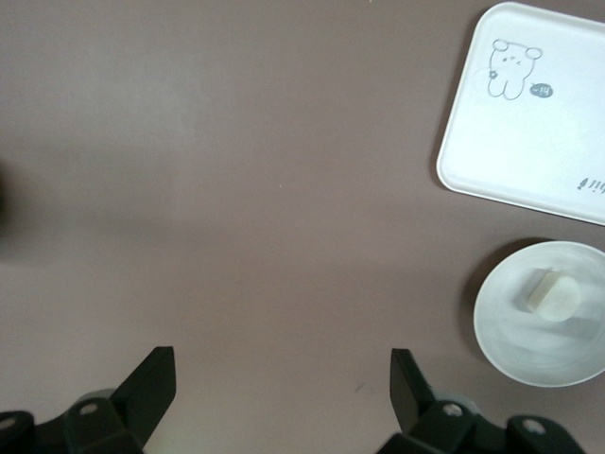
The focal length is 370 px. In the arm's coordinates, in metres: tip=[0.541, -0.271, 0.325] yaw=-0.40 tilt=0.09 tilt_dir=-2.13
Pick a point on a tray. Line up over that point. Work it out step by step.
Tray: at (524, 144)
Going straight down, the gripper lands at: (301, 234)
Gap right in the picture ≈ 0.283 m
Gap up in the picture ≈ 0.112 m
Picture right, in the arm's axes = (cos(yaw), sin(yaw)) = (cos(-0.40), sin(-0.40)) = (0.921, -0.389)
Picture up, in the arm's axes = (-sin(yaw), cos(yaw)) = (0.389, 0.921)
Move = gap right * picture right + gap up * picture up = 0.283 * (0.921, -0.389) + 0.112 * (0.389, 0.921) = (0.304, -0.007) m
New position = tip + move = (0.541, -0.271) + (0.304, -0.007) = (0.845, -0.278) m
Distance to move = sqrt(0.304^2 + (-0.007)^2) = 0.304 m
Lined up already (within 0.02 m)? 0.304 >= 0.02, so no
